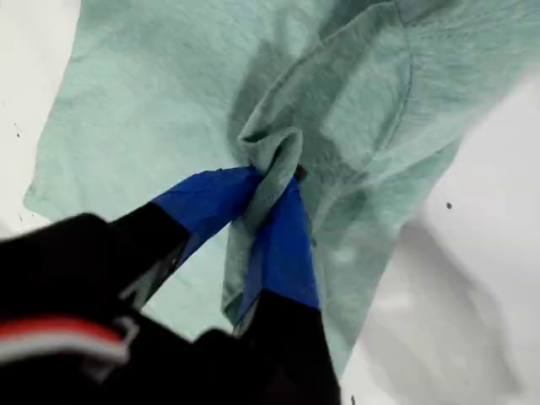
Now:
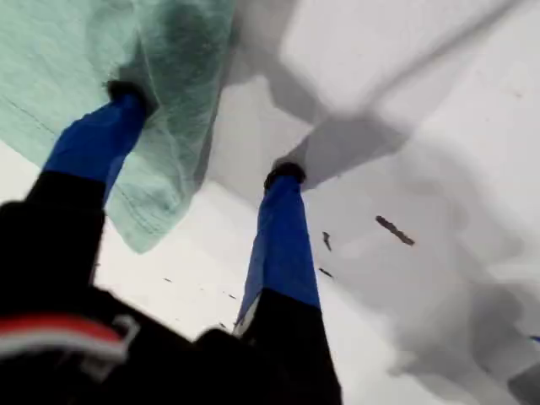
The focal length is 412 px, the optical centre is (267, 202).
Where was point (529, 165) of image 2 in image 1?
[469, 359]
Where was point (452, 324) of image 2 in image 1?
out of view
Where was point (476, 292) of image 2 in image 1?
out of view
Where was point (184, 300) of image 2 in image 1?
out of view
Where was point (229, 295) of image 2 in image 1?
out of view
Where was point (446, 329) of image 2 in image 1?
out of view
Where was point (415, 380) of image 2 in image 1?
out of view
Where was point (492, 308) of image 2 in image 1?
out of view
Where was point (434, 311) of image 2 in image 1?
out of view
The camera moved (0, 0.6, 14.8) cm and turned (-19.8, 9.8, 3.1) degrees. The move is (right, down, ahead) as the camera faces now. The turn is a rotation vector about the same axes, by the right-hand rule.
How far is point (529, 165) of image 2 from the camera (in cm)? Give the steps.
Same point in image 1: (469, 359)
Lens distortion: small
Corrected for the turn = (469, 359) rotated by (19.8, -9.8, -3.1) degrees = (382, 197)
Parallax in x = 382 - 529 = -147 px
Pixels from centre = 382 - 267 = 115 px
Depth = (focal length · move right - pixels from centre · move ahead) / parallax = (412 · 0 - 115 · 14.8) / (-147) = (0 - 1702) / (-147) = -1702 / (-147) = 11.6 cm
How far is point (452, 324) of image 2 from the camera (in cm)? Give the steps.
Same point in image 1: out of view, so can't triangulate
Depth ≈ 17.3 cm
